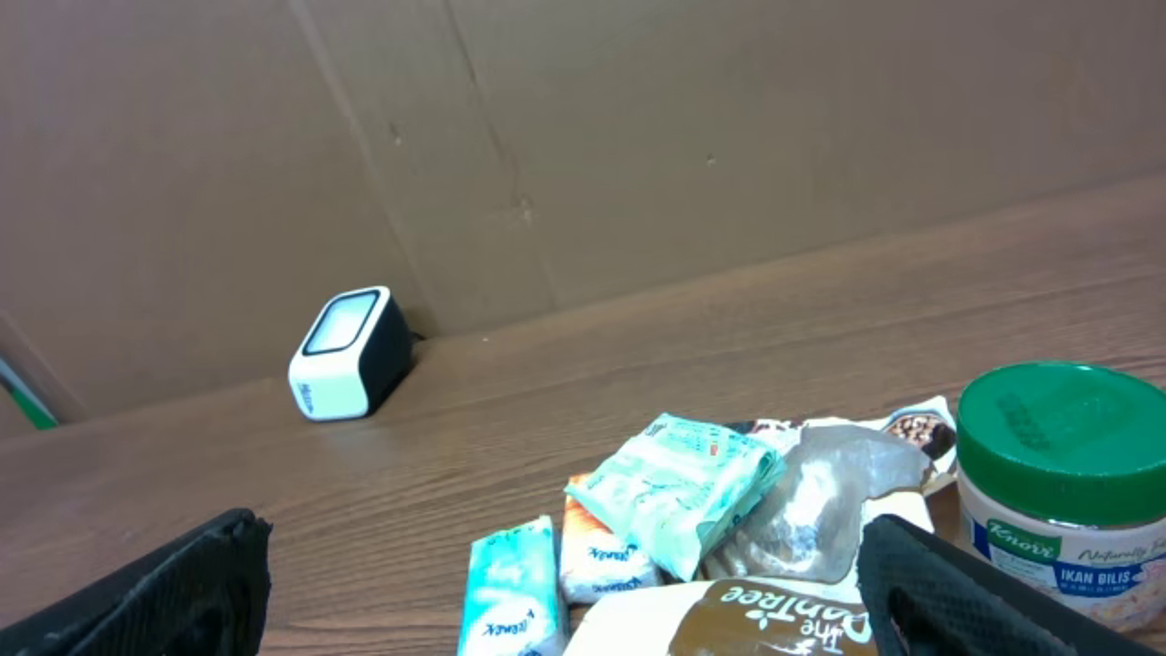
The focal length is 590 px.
Which of the green-lidded jar or the white barcode scanner sits with a smaller gap to the image's upper border?
Answer: The white barcode scanner
If this photo were printed on clear film and viewed from the front, would the white barcode scanner be on the right or left of the brown-labelled packet at <766, 616>?
Answer: Left
If this shot were printed on clear film and looked at from the front, would the white barcode scanner appear on the left or right of the brown-labelled packet at <766, 616>?
Answer: Left
Cropping in from just one edge, from which edge, bottom or top, would the brown-labelled packet at <766, 616> survive longer than the white barcode scanner?
Answer: Top
If you read the image row by row starting at the bottom edge, which of the brown-labelled packet at <766, 616> or the green-lidded jar comes up first?
Answer: The brown-labelled packet
